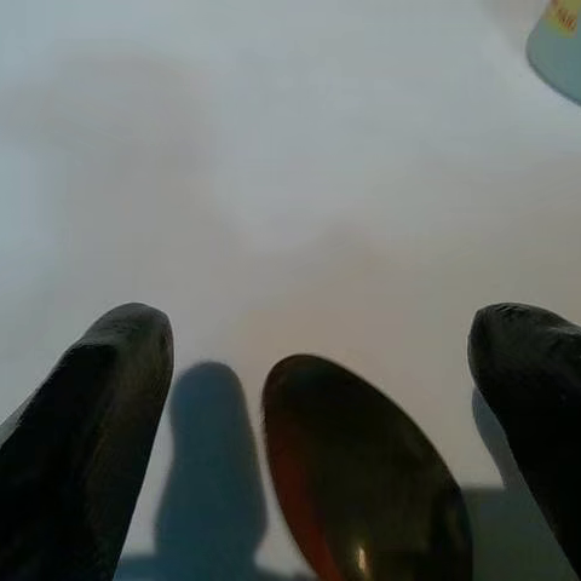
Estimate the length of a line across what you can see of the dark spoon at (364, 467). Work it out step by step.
Actual size: about 4.1 cm
Opposite edges: (269, 467), (448, 467)
Size in pixels = 448 - 269 = 179 px
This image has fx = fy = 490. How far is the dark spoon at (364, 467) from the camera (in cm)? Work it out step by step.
Depth = focal length * actual size / size in pixels = 490 * 4.1 / 179 = 11.2 cm
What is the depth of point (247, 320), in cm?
13.8
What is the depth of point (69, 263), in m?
0.141
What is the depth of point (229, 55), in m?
0.213
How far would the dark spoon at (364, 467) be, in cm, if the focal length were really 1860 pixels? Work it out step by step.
Depth = focal length * actual size / size in pixels = 1860 * 4.1 / 179 = 42.6 cm
